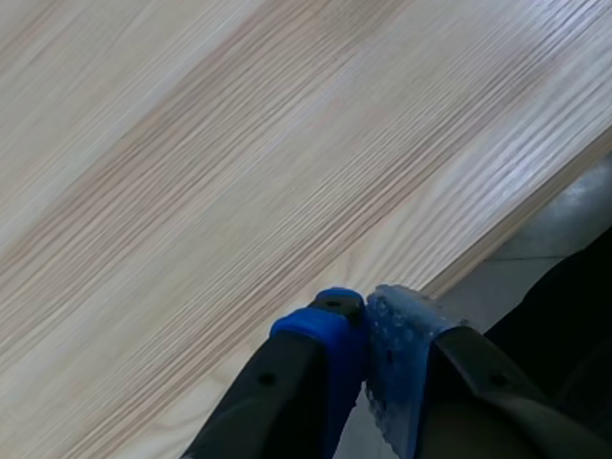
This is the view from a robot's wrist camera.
depth separation pixel <433, 212> to the bench @ <206, 139> (cm):
8.2
estimated depth of pixel <91, 387> (cm):
29.6
pixel <74, 152> depth (cm):
38.6
estimated depth of pixel <54, 206> (cm):
37.2
pixel <554, 444> depth (cm):
7.0
pixel <183, 405> vs pixel <186, 226> farther:
pixel <186, 226>
the bench @ <206, 139>–pixel <74, 152> distance (cm):
10.4
distance between pixel <183, 405> and pixel <91, 387> (cm):
5.9
